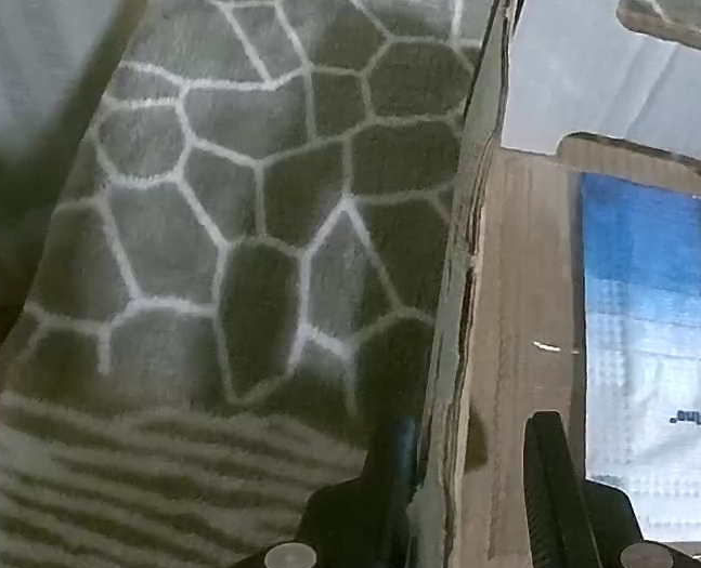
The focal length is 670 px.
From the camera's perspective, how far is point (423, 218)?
17.2 centimetres

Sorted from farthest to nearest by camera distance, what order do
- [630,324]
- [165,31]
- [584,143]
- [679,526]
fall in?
[165,31] > [584,143] > [630,324] > [679,526]

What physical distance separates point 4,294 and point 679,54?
1.448ft

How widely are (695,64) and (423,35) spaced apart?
90 mm

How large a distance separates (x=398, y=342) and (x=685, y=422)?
0.071m

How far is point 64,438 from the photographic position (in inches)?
5.61

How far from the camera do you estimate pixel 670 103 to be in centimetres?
15.4

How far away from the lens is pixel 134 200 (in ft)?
0.562

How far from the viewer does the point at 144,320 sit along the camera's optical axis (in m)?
0.157

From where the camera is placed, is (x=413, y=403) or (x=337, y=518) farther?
(x=413, y=403)

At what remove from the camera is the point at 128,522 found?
135mm

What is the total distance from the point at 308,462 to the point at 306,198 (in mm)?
68

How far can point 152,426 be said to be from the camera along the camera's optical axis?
145 millimetres

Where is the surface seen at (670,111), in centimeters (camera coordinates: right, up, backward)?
(8.2, 4.5, -15.6)

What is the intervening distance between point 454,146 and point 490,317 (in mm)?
55

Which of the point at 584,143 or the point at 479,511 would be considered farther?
the point at 584,143

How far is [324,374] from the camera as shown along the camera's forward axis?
0.501ft

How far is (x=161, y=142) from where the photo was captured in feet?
0.591

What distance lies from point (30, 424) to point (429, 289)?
0.337 feet

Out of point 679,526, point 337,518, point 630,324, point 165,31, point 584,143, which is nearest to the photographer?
point 337,518

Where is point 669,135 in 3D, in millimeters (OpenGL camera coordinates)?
(84, 40, -162)

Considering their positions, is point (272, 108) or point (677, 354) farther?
point (272, 108)

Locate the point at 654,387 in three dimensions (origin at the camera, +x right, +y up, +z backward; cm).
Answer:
(7.1, -2.5, -14.5)
